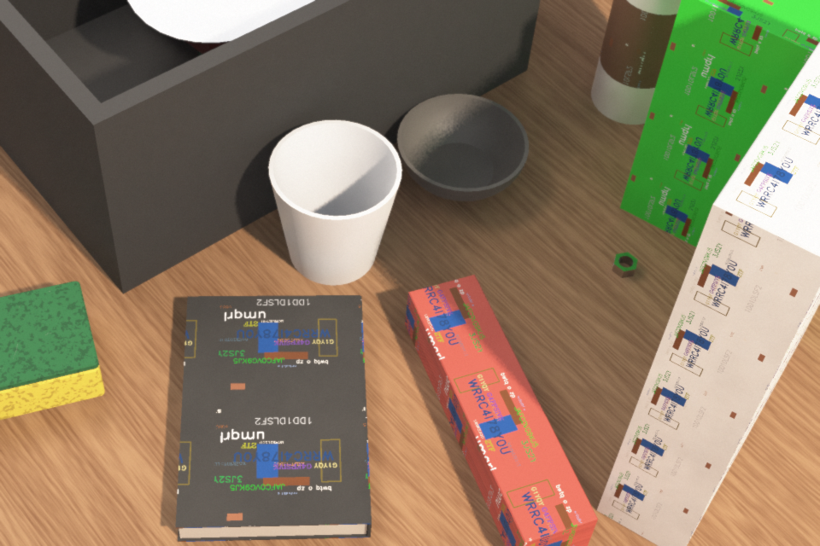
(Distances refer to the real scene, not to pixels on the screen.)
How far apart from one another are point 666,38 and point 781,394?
0.27 meters

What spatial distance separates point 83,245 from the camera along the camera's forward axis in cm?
95.8

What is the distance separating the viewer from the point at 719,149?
91.7cm

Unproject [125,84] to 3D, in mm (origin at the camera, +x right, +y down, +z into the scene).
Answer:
(-222, -148, 1054)

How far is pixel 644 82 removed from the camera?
1.03 meters

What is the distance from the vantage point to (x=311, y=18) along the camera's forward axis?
869mm

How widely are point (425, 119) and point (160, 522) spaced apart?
14.67 inches

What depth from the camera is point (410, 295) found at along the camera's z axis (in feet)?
2.96

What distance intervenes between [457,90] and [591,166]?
119 millimetres

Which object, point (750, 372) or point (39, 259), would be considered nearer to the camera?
point (750, 372)

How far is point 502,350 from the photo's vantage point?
0.88 m

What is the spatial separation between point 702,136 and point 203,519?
0.42 metres

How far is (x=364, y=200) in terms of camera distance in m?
0.96

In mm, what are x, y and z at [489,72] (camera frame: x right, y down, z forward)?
(63, -157, 1061)

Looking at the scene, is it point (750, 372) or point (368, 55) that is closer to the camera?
point (750, 372)

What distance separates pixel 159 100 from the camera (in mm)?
825

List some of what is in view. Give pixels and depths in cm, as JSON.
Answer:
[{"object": "bowl", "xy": [462, 147], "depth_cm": 103.5}, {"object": "nut", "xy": [627, 260], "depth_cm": 97.9}]

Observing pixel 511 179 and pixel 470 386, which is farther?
pixel 511 179
